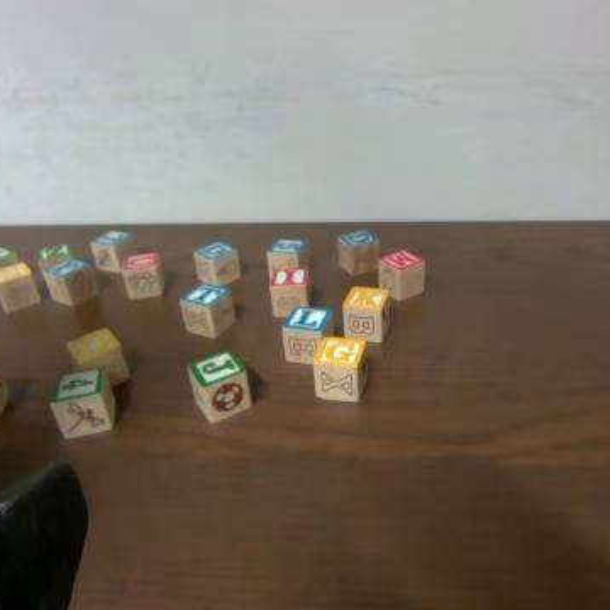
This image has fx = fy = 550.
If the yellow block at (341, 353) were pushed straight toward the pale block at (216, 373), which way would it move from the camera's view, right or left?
left
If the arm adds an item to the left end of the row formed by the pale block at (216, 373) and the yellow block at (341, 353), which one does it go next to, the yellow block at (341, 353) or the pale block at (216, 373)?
the pale block
